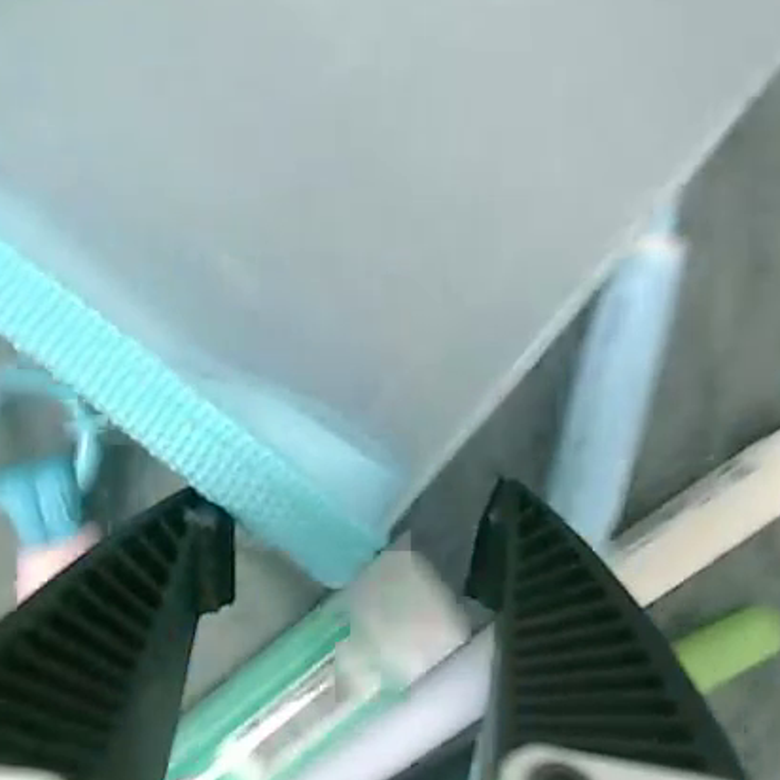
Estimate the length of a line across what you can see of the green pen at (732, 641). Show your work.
Real size ≈ 1.0 cm
Endpoints: (720, 618), (748, 669)
Apparent size = sqrt((748 - 720)^2 + (669 - 618)^2) = 58 px
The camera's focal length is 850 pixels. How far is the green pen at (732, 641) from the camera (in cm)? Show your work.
Depth = focal length * real size / apparent size = 850 * 1.0 / 58 = 14.7 cm
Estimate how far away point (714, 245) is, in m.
0.149
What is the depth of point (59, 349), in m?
0.122
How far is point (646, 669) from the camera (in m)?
0.092
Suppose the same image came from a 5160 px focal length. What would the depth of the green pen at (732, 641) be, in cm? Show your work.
Depth = focal length * real size / apparent size = 5160 * 1.0 / 58 = 89.0 cm
